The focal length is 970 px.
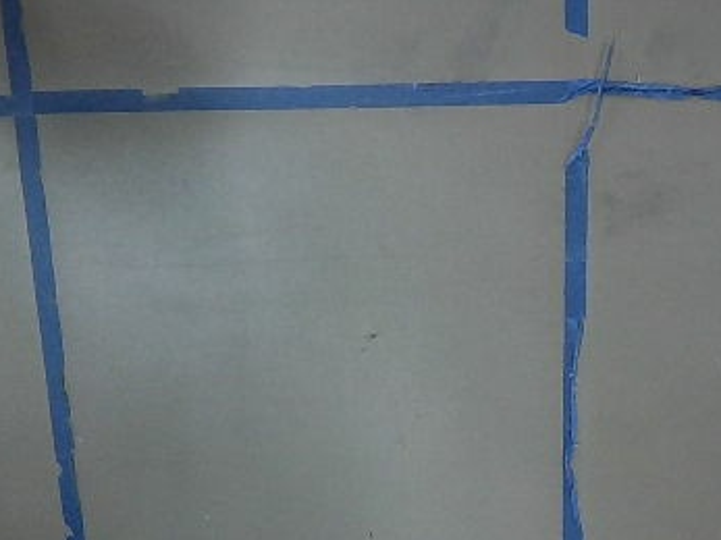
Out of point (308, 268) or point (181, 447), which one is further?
point (181, 447)

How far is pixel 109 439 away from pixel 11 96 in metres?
0.165

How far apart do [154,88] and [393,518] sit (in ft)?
0.745

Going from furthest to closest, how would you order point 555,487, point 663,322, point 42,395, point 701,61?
point 42,395 → point 555,487 → point 663,322 → point 701,61

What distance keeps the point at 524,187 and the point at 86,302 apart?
209 millimetres

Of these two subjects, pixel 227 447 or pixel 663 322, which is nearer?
pixel 663 322

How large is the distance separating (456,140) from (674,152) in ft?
0.310

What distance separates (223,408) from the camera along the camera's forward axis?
46.7 centimetres

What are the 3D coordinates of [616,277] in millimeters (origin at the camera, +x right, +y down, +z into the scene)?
(114, 3, 420)

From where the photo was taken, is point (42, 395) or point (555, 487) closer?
point (555, 487)

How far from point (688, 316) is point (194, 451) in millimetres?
241

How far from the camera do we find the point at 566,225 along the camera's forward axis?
0.419 m

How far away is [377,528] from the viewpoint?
0.469 m

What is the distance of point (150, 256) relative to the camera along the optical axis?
45.5cm

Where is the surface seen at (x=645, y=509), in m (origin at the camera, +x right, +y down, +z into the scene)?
(0.134, 0.114, 0.444)

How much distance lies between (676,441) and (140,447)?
0.254m

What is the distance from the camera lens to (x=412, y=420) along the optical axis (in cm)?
45.3

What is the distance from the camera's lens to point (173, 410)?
0.471 metres

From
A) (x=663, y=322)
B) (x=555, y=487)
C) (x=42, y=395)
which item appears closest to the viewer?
(x=663, y=322)

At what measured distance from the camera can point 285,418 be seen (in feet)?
1.519

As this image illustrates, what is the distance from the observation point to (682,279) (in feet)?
1.362

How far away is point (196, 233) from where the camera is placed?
448 mm

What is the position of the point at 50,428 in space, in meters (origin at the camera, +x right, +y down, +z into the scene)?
(-0.147, 0.076, 0.484)
